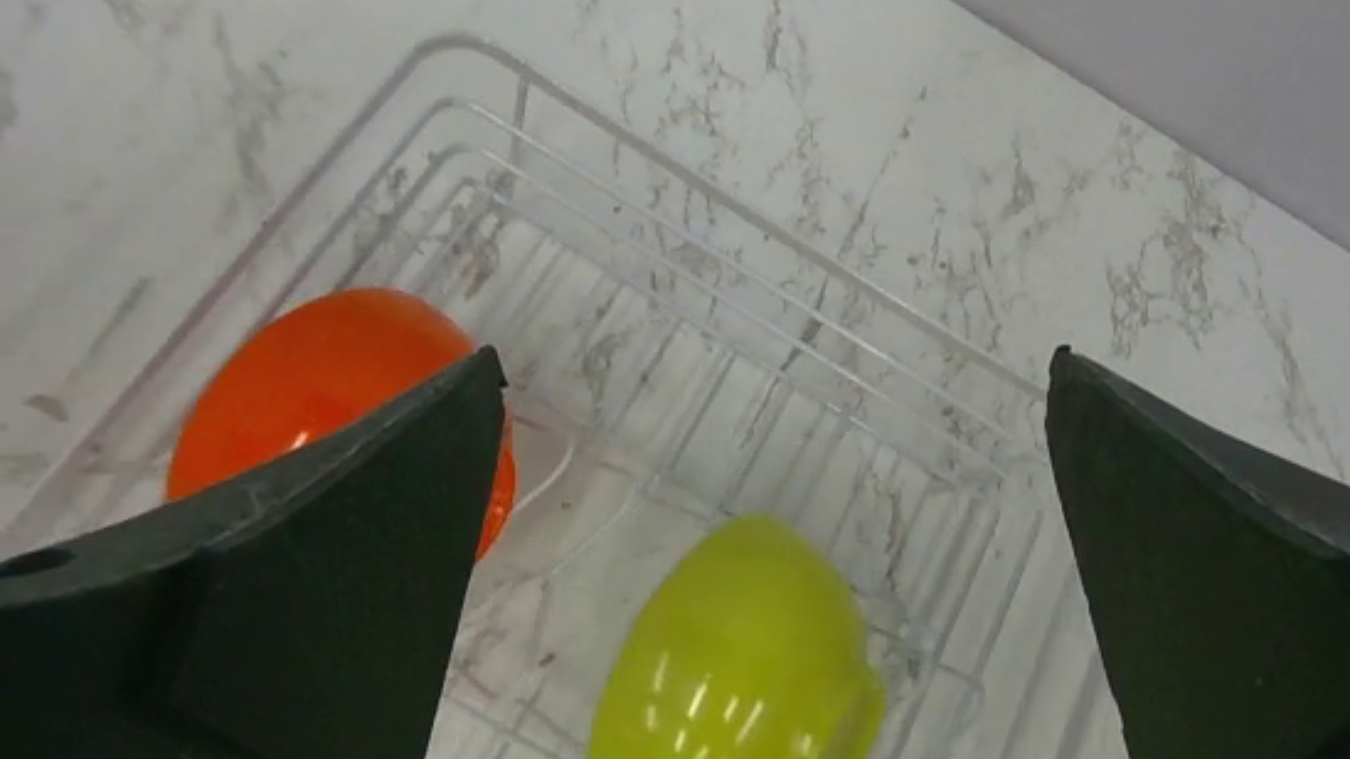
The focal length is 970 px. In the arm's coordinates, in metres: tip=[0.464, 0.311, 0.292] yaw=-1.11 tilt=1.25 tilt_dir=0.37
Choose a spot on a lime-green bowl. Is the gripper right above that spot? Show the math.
Lime-green bowl: pixel (742, 706)
Spot straight below the gripper: (598, 534)
Offset right in the picture: about 0.036 m
Offset up in the picture: about -0.058 m
Picture right, in the arm's axes = (cos(yaw), sin(yaw)) = (cos(-1.11), sin(-1.11)) = (0.445, -0.896)
Picture up, in the arm's axes = (-sin(yaw), cos(yaw)) = (0.896, 0.445)
Move = offset right * picture right + offset up * picture up = 0.036 * (0.445, -0.896) + (-0.058) * (0.896, 0.445) = (-0.036, -0.058) m
Target = tip + move = (0.464, 0.311) + (-0.036, -0.058) = (0.428, 0.253) m
Length of the move = sqrt((-0.036)^2 + (-0.058)^2) = 0.068 m
Lined up (within 0.02 m)? 0.068 >= 0.02, so no
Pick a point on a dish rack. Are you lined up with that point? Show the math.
Dish rack: pixel (703, 368)
Spot straight below the gripper: (598, 534)
Offset right in the picture: about 0.042 m
Offset up in the picture: about 0.073 m
Picture right, in the arm's axes = (cos(yaw), sin(yaw)) = (cos(-1.11), sin(-1.11)) = (0.445, -0.896)
Picture up, in the arm's axes = (-sin(yaw), cos(yaw)) = (0.896, 0.445)
Move = offset right * picture right + offset up * picture up = 0.042 * (0.445, -0.896) + 0.073 * (0.896, 0.445) = (0.084, -0.005) m
Target = tip + move = (0.464, 0.311) + (0.084, -0.005) = (0.548, 0.306) m
Length of the move = sqrt(0.084^2 + (-0.005)^2) = 0.084 m
Lined up (within 0.02 m)? 0.084 >= 0.02, so no
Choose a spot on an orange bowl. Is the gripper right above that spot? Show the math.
Orange bowl: pixel (353, 348)
Spot straight below the gripper: (598, 534)
Offset right in the picture: about -0.087 m
Offset up in the picture: about 0.044 m
Picture right, in the arm's axes = (cos(yaw), sin(yaw)) = (cos(-1.11), sin(-1.11)) = (0.445, -0.896)
Picture up, in the arm's axes = (-sin(yaw), cos(yaw)) = (0.896, 0.445)
Move = offset right * picture right + offset up * picture up = -0.087 * (0.445, -0.896) + 0.044 * (0.896, 0.445) = (0.001, 0.098) m
Target = tip + move = (0.464, 0.311) + (0.001, 0.098) = (0.465, 0.409) m
Length of the move = sqrt(0.001^2 + 0.098^2) = 0.098 m
Lined up (within 0.02 m)? 0.098 >= 0.02, so no
